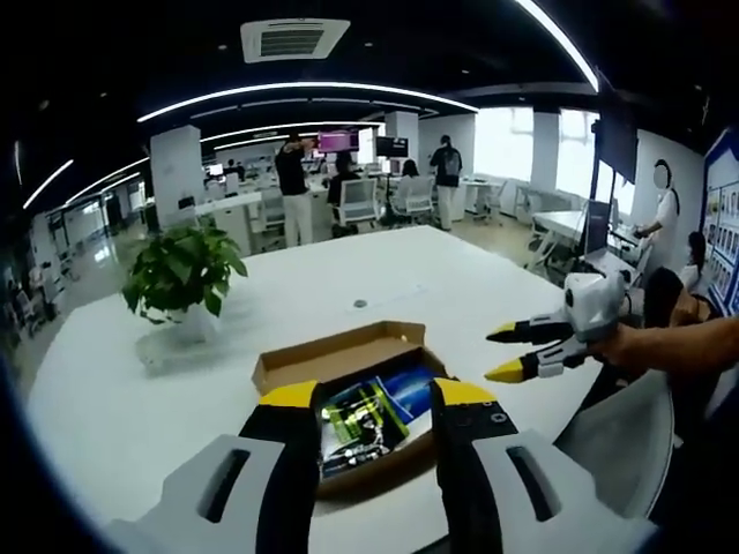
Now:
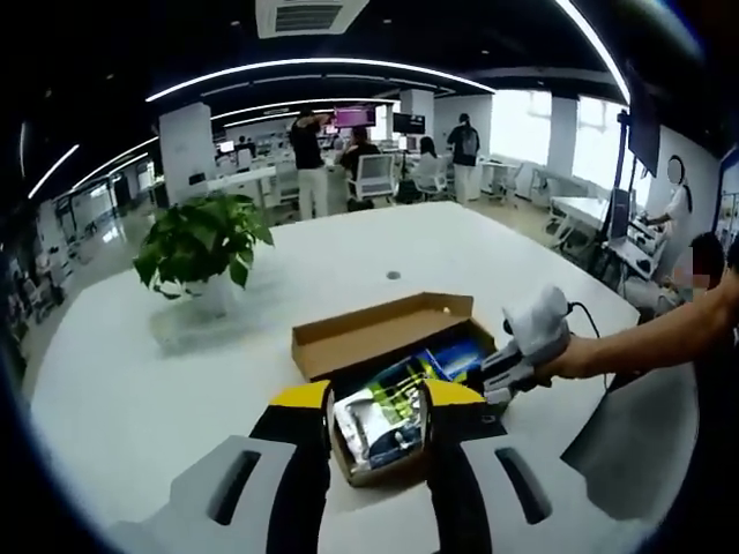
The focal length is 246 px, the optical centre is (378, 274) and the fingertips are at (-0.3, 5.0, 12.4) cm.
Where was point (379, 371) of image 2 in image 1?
[333, 394]
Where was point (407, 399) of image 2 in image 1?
[357, 421]
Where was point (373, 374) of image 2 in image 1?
[328, 397]
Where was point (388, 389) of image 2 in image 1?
[342, 410]
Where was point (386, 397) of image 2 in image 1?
[339, 418]
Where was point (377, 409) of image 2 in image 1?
[331, 428]
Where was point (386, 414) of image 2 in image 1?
[338, 434]
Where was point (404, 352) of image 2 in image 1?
[358, 378]
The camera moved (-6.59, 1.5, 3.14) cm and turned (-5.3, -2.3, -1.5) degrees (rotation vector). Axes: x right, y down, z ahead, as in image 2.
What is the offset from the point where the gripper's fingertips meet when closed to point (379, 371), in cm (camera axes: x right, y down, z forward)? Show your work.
Same point in image 1: (333, 394)
Lens distortion: too large to triangulate
Depth: about 35.4 cm
Right of the camera: about 0.1 cm
Down from the camera: about 14.6 cm
From the fingertips = (right, down, depth) - fingertips = (0.1, 14.6, 35.4) - (-0.3, 5.0, 12.4) = (0.4, 9.6, 23.0) cm
Would the fingertips close on that exact spot? no
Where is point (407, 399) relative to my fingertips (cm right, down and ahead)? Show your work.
Same point in image 1: (357, 421)
Lens distortion: too large to triangulate
Depth: about 30.9 cm
Right of the camera: about 4.0 cm
Down from the camera: about 17.4 cm
From the fingertips = (right, down, depth) - fingertips = (4.0, 17.4, 30.9) - (-0.3, 5.0, 12.4) = (4.3, 12.4, 18.5) cm
Would the fingertips close on that exact spot? no
